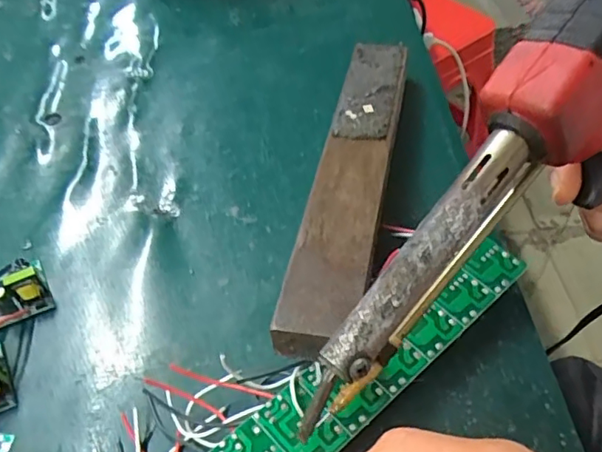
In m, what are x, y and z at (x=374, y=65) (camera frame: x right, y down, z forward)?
(0.038, -0.078, 0.289)

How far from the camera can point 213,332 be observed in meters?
0.21

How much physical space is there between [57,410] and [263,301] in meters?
0.08

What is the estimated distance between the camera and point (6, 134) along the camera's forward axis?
30.1 cm

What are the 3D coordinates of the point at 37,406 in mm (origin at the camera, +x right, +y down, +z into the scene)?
(-93, 65, 197)

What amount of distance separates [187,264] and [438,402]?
0.378ft

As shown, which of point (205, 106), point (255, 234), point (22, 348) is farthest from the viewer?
point (205, 106)

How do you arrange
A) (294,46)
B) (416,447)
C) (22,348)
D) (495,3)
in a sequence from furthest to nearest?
(495,3) > (294,46) > (22,348) > (416,447)

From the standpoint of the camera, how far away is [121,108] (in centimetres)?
30.7

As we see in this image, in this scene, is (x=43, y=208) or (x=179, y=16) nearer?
(x=43, y=208)

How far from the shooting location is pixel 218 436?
17.7cm

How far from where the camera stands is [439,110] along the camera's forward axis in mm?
288

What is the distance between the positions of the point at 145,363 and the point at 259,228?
2.97 inches

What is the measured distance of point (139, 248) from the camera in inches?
9.50

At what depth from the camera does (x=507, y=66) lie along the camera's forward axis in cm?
16.2

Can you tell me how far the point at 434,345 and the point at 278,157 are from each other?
0.13 meters

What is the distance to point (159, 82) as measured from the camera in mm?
320

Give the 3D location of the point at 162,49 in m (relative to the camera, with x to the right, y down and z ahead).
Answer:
(-0.079, -0.099, 0.343)

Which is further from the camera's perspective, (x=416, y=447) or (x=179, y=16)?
(x=179, y=16)

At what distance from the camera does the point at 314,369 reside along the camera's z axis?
18.5cm

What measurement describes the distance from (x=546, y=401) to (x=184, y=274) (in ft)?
0.48

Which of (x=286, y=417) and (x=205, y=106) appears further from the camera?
(x=205, y=106)

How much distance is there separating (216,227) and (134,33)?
164 millimetres
